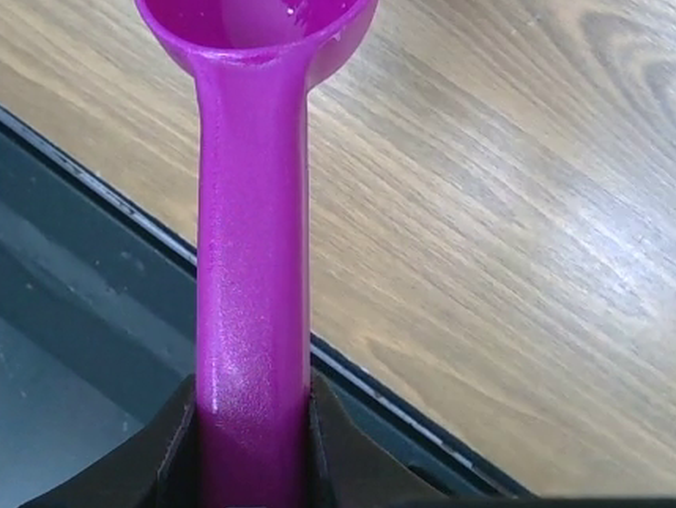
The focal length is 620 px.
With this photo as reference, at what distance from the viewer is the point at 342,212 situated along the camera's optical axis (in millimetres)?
297

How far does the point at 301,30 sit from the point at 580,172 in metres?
0.146

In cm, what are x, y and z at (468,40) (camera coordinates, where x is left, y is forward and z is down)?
(-5.0, 25.3, -8.3)

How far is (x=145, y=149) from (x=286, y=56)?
203mm

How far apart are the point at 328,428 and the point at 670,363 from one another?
0.762 ft

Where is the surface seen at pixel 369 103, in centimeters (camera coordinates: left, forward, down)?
(-1.3, 27.3, -6.4)

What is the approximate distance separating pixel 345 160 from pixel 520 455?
0.179 m

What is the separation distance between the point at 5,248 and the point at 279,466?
0.324m

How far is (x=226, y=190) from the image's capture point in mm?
124

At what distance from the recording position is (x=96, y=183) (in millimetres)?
334

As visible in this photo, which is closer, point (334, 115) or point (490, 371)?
point (334, 115)

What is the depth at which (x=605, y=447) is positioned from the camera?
30.9cm

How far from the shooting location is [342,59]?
146 millimetres

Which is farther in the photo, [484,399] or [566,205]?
[484,399]

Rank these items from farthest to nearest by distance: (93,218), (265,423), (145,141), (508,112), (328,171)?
(93,218)
(145,141)
(328,171)
(508,112)
(265,423)

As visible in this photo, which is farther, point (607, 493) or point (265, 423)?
point (607, 493)

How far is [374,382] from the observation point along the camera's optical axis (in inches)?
13.21

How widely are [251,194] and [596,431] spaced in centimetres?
25.3

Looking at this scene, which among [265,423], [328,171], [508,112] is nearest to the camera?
[265,423]

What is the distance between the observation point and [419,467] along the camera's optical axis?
0.350 m

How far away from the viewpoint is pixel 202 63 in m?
0.130

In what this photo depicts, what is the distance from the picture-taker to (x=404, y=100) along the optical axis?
26.9 cm

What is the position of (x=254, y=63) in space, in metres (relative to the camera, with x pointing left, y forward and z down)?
(0.017, 0.129, -0.039)
